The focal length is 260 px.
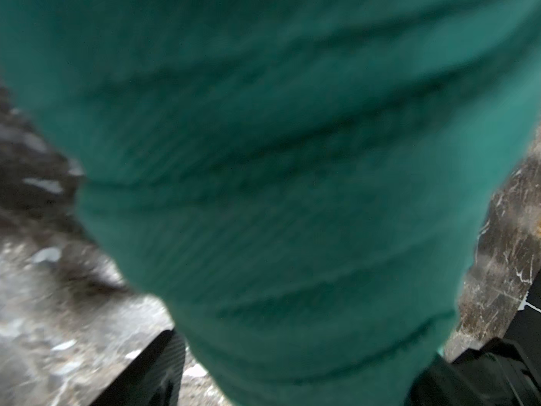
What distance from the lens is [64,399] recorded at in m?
0.11

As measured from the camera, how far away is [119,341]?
113mm

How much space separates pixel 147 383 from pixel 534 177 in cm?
45.7

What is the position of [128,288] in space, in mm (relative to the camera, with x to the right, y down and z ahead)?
(-55, 32, 108)

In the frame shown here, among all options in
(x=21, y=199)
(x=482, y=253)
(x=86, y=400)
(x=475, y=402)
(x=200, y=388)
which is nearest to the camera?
(x=475, y=402)

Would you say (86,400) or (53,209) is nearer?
(53,209)

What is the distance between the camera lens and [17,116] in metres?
0.08

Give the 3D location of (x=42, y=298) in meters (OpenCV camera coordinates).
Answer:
(-0.076, 0.030, 0.096)

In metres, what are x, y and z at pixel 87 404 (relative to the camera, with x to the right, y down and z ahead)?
(-0.074, 0.077, 0.114)

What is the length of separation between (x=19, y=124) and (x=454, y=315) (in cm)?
12.9

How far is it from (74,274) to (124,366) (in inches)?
1.81

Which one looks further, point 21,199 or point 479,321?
point 479,321

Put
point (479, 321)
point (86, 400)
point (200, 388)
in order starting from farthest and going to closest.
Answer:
point (479, 321)
point (200, 388)
point (86, 400)

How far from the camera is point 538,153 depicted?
0.956 ft

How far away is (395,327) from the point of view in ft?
0.19

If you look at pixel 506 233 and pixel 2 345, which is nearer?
pixel 2 345

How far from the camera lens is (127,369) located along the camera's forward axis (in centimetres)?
8.0

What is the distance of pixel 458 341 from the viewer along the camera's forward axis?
344 millimetres

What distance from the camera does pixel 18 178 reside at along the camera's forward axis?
8.3 centimetres

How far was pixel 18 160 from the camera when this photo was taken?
82 millimetres

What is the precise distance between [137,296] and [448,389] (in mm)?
111

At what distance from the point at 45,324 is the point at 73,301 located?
1.0 cm
